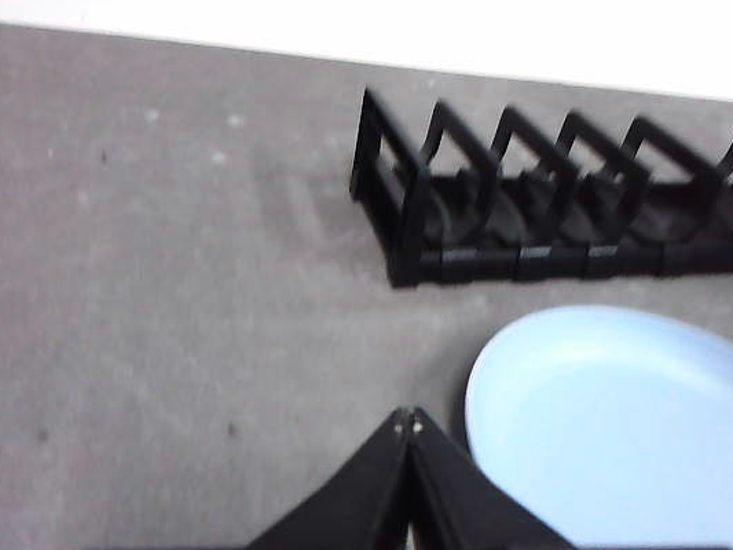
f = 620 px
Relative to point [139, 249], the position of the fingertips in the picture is lower.
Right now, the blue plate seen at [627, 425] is 21.0 cm from the gripper tips.
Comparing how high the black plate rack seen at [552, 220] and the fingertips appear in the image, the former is higher.
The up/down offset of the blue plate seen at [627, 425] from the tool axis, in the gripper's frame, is 9.3 cm down.
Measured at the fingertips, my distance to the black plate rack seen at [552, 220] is 31.4 cm.
